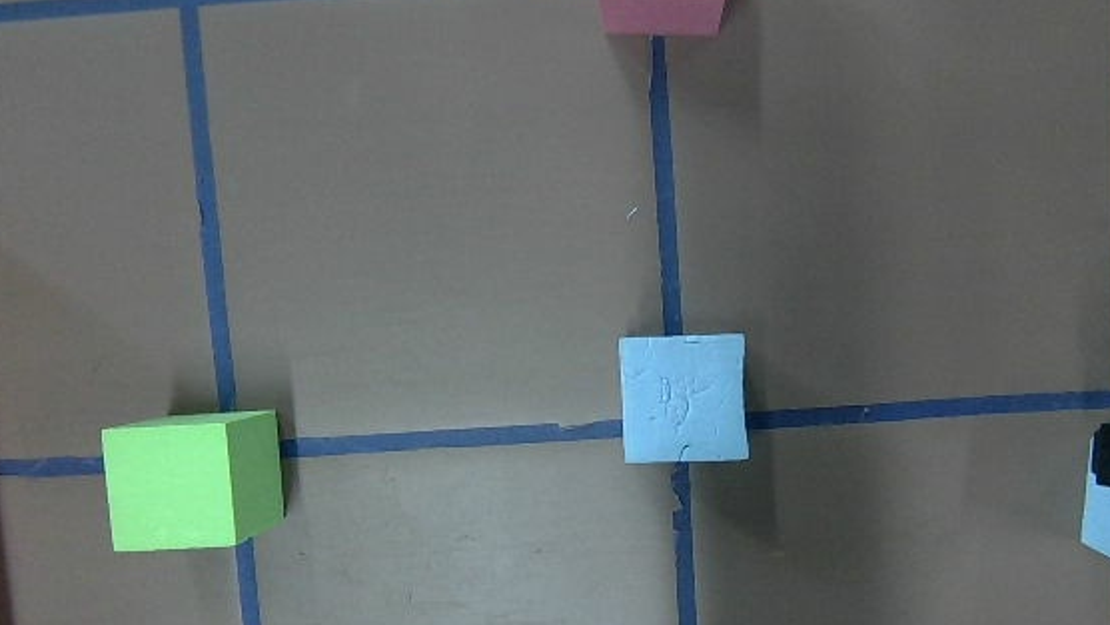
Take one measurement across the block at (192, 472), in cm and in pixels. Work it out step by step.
Actual size ≈ 6.3 cm
Opposite edges: (188, 415), (199, 546)
Size in the image = √((199 - 188)² + (546 - 415)²) = 131 px
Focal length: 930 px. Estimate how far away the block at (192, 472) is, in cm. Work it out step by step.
Distance from the camera = focal length · actual size / size in the image = 930 · 6.3 / 131 = 44.7 cm
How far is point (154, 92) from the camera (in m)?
0.48
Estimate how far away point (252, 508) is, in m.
0.46
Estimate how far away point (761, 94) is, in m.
0.48
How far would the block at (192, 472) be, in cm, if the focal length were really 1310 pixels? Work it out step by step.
Distance from the camera = focal length · actual size / size in the image = 1310 · 6.3 / 131 = 63.0 cm
